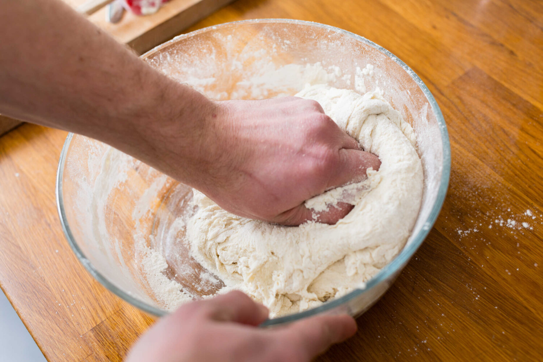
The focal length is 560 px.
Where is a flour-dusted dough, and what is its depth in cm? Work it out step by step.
Position in the image: (316, 244)
Edge pixels: (225, 288), (414, 143)
Apparent span = sqrt((414 - 225)**2 + (288 - 143)**2) = 238 px
Physical span ~ 15.3 cm
Distance = focal length * physical span / apparent span = 560 * 15.3 / 238 = 36.0 cm
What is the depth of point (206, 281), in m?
0.403
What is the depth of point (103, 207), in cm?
40.9
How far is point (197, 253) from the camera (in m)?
0.408
